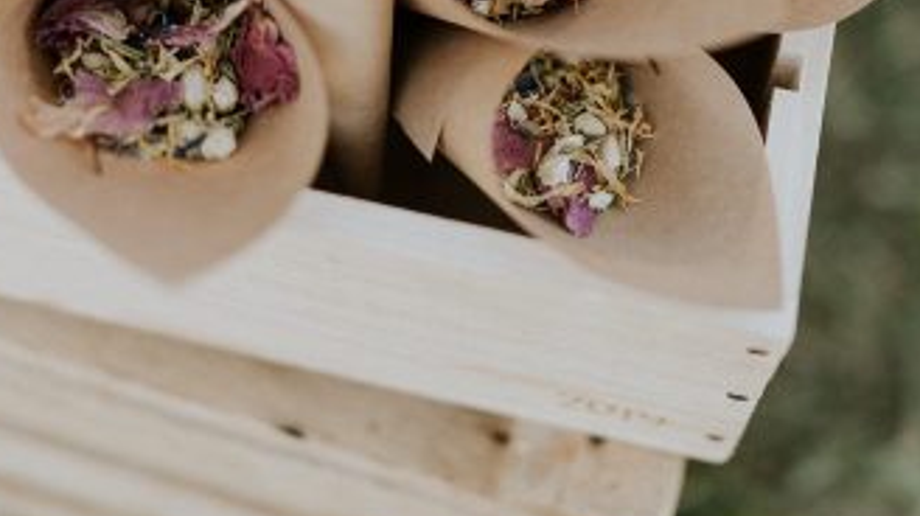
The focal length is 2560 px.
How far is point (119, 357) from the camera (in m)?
0.745
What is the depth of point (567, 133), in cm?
60.6
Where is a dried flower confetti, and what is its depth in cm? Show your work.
Pixel: (158, 63)
Endpoints: (40, 49), (298, 74)
Span in the image = √((298 - 40)² + (74 - 49)²) = 259 px
Physical span ≈ 6.0 cm
Distance from the camera = focal length × physical span / span in the image = 2560 × 6.0 / 259 = 59.3 cm
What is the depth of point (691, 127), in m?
0.609
